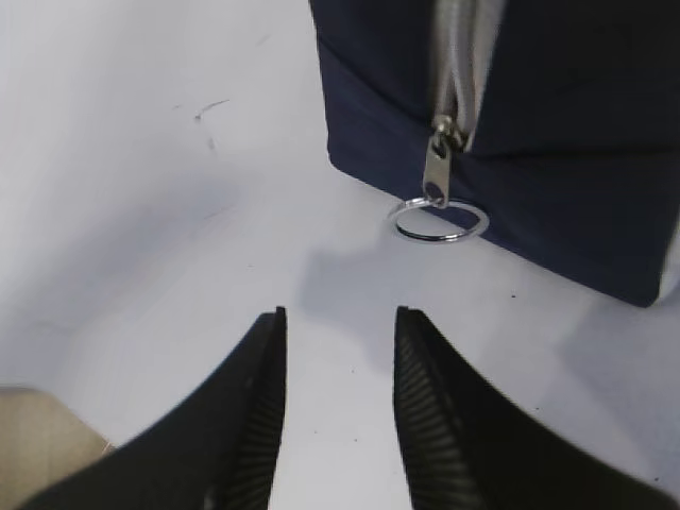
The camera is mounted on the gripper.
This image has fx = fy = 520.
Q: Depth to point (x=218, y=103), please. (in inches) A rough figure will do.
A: Approximately 11 in.
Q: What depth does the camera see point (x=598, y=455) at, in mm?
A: Around 178 mm.
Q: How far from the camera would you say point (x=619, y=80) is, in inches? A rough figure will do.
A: Estimated at 4 in.
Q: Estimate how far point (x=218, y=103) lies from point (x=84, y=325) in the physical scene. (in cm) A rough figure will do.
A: About 13 cm, straight-line.
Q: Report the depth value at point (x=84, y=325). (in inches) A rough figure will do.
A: Estimated at 9 in.
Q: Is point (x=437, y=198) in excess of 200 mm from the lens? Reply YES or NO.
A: NO
